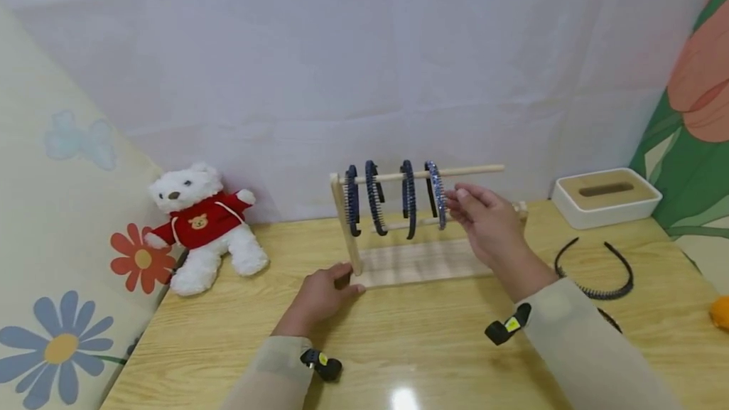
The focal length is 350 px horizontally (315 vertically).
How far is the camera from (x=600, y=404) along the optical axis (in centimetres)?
33.7

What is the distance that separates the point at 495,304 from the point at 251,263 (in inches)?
18.37

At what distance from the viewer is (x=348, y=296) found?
2.003ft

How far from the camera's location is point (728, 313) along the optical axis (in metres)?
0.445

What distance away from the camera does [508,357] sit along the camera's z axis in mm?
504

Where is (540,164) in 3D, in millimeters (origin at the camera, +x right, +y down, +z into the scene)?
(375, -97, 699)

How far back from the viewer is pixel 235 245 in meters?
0.731

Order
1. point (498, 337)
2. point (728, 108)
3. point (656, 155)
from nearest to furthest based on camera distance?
point (498, 337) < point (728, 108) < point (656, 155)

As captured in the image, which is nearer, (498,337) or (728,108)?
(498,337)

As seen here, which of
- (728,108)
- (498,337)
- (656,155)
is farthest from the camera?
(656,155)

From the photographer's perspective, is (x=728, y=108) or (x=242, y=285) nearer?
(x=728, y=108)

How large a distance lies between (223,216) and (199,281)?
0.143 m

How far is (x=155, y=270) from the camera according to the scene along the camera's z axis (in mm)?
738

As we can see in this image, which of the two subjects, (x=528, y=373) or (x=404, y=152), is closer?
(x=528, y=373)

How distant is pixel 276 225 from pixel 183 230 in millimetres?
181

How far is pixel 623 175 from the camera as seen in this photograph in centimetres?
67.6

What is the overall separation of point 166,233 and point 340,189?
1.376 feet

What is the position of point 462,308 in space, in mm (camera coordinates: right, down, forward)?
(173, 201, 587)

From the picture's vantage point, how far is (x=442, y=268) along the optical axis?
2.126 feet

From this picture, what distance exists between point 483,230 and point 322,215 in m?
0.421

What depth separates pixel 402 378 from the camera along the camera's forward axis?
0.511 meters

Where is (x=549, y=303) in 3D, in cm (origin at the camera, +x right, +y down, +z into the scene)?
(22.3, 13.0, 38.5)

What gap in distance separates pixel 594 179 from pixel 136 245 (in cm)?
91.9
